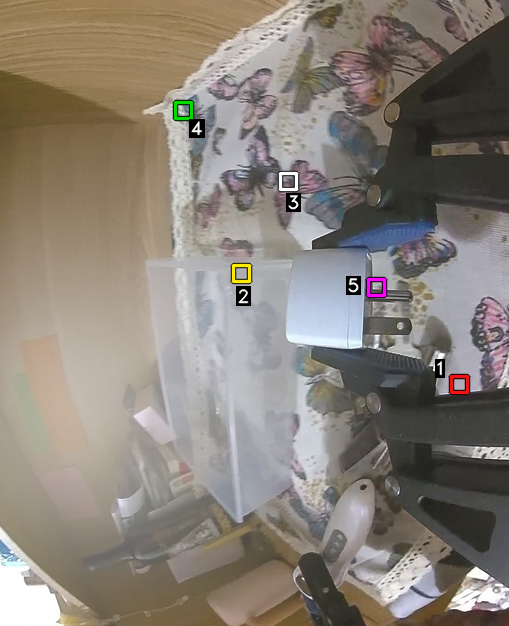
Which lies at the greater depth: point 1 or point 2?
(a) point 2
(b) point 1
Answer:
a
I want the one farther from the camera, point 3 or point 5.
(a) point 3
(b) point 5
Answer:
a
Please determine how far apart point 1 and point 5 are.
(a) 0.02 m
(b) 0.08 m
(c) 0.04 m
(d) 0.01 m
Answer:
b
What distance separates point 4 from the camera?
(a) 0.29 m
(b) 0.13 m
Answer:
a
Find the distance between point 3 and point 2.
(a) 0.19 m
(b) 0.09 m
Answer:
b
